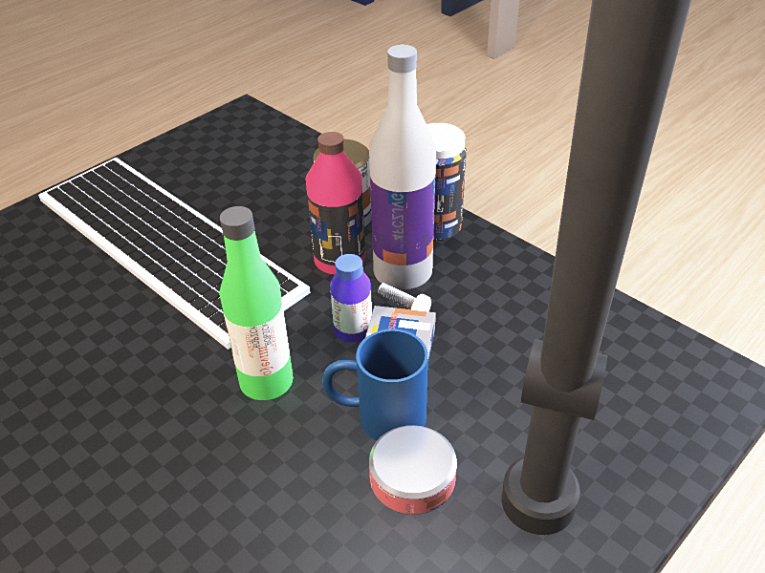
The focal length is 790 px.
the bolt at pixel x=404, y=298 depth - 37.2 inches
measured depth of the bottle at pixel x=350, y=299 - 34.4 inches
distance from camera to the mug at pixel x=385, y=395 - 30.0 inches
the surface at x=193, y=415 depth from viewpoint - 33.3 inches
which farther the surface at x=127, y=363 or the surface at x=625, y=274 - the surface at x=625, y=274
sensor-to-surface at x=433, y=502 distance - 29.2 inches
